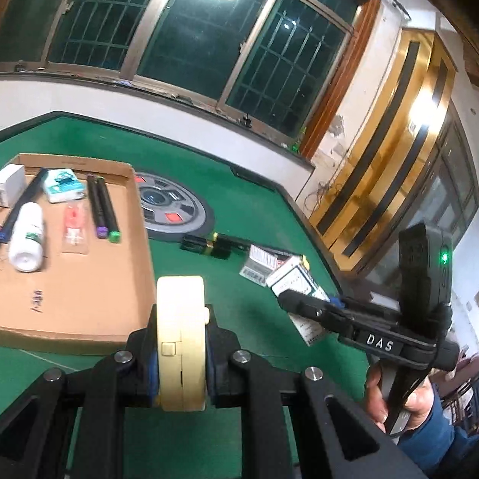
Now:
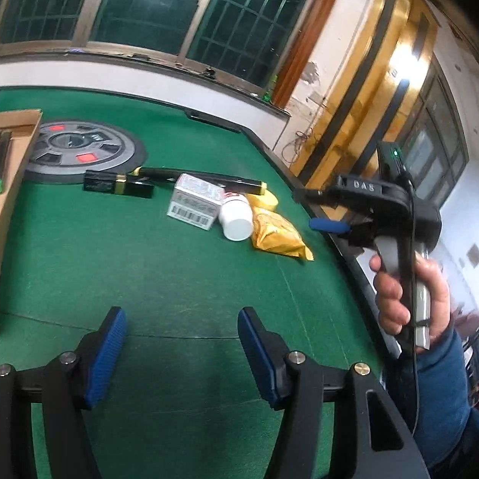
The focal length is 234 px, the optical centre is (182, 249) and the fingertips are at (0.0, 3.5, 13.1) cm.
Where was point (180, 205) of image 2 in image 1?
[250, 268]
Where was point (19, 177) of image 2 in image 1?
[144, 234]
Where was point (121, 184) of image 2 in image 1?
[209, 248]
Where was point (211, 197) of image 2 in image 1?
[270, 265]
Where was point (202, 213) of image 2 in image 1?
[263, 275]
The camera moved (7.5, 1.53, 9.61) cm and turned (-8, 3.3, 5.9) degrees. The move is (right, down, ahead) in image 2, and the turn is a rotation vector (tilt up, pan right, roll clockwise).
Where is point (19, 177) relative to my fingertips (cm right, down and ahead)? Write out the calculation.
Same point in image 1: (144, 234)
Lens distortion: too large to triangulate
Estimated depth ~ 16.5 cm
Right of the camera ~ -14.6 cm
Down from the camera ~ -6.4 cm
From the fingertips = (right, down, depth) - fingertips = (-14.6, -6.4, 16.5) - (0.0, 3.5, 13.1) = (-14.6, -9.9, 3.4) cm
Between the fingers? no
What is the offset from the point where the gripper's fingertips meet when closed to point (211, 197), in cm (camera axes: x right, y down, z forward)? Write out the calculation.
Same point in image 1: (270, 265)
Lens distortion: too large to triangulate
Estimated depth ~ 20.6 cm
Right of the camera = (x - centre x) * depth / focal length = (211 - 182) * 20.6 / 234 = 2.6 cm
Down from the camera = (y - centre y) * depth / focal length = (197 - 249) * 20.6 / 234 = -4.6 cm
From the fingertips = (right, down, depth) - fingertips = (2.6, -4.6, 20.6) - (0.0, 3.5, 13.1) = (2.6, -8.1, 7.5) cm
Between the fingers? no
